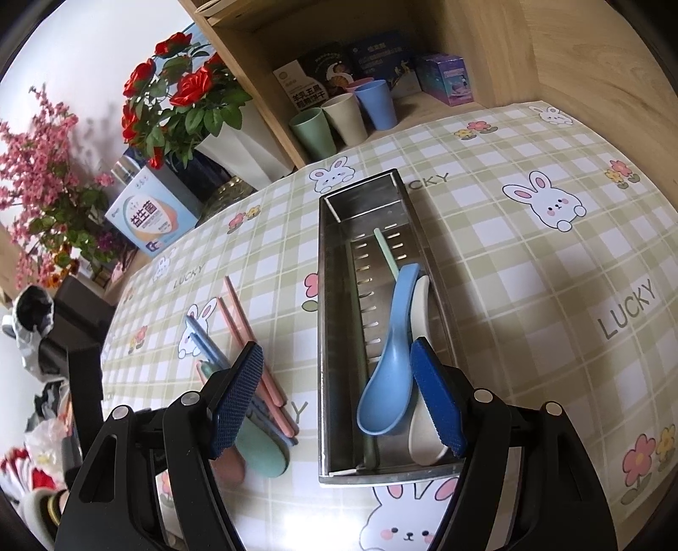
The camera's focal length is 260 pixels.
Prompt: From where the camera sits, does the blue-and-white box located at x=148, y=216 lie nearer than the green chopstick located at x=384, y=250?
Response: no

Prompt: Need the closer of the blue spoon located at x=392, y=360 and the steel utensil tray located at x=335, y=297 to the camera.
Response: the blue spoon

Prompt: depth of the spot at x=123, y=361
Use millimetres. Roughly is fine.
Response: 400 millimeters

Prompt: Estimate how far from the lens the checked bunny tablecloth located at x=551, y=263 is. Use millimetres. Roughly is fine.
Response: 170 millimeters

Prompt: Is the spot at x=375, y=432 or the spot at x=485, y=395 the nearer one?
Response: the spot at x=485, y=395

